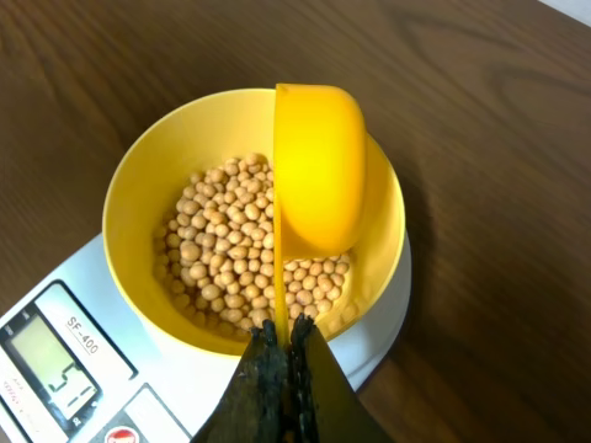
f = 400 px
What distance is pixel 516,147 from the camera at? Reply in plain English. -> The depth is 28.3 centimetres.
What distance is pixel 379,284 from the camera at? Reply in plain English. -> The depth is 15.0 centimetres.
What distance is pixel 504,423 from the camera at? Reply in plain English. -> The depth is 20.9 centimetres.
What distance is pixel 559,23 from the camera at? Reply in plain English. -> The depth is 34.0 centimetres.
What distance is pixel 515,127 from the camera at? Reply in plain English. -> The depth is 29.0 centimetres.
